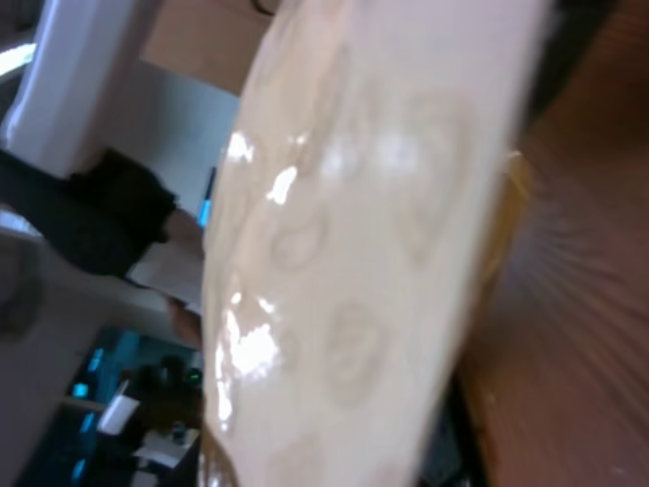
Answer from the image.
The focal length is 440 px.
Guess how far the point at column 81, row 234 is from the lens. No need to be exact. Answer: 13 inches
Find the depth of the point at column 628, row 268. No need to be exact. Answer: 13 inches
How far is the point at column 10, row 365 from me, looking through this camera? No need to be exact. Answer: 131 inches
How far does the point at column 42, row 340 sit from the point at column 81, row 234? No need to be exact. Answer: 154 inches
How far away does the point at column 118, row 200 sit from the point where this was shot? No need to be exact. Answer: 13 inches
